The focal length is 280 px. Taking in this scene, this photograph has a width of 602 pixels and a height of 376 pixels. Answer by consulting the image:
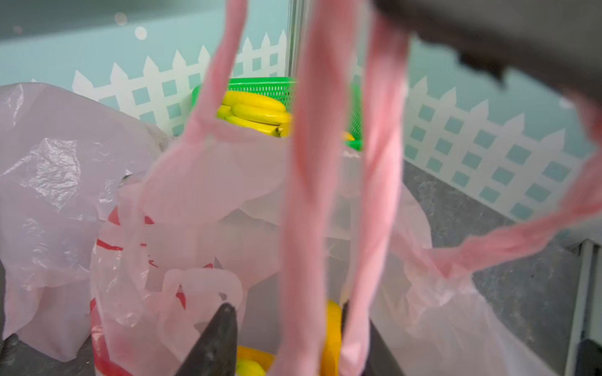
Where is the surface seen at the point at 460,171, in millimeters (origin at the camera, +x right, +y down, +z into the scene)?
(348, -35, 629)

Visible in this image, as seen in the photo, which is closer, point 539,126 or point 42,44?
point 42,44

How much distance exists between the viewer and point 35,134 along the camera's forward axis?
24.1 centimetres

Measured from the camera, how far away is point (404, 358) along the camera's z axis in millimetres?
326

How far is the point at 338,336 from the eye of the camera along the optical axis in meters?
0.083

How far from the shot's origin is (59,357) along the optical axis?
0.270 meters

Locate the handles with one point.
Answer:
(309, 153)

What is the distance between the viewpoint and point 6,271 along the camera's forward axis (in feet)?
0.696

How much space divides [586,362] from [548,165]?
0.299 meters

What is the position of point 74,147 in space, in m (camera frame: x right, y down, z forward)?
(-0.212, -0.036, 0.248)

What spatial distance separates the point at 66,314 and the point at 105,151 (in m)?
0.144

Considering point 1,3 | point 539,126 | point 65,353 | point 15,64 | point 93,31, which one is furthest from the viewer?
point 539,126

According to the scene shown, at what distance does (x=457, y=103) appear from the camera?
576 mm

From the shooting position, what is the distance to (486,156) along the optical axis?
1.910 feet

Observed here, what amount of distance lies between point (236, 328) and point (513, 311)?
464mm

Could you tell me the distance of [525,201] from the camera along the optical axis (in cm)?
56.9

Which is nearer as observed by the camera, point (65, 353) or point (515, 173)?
point (65, 353)

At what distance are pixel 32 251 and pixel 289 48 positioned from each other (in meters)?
0.734
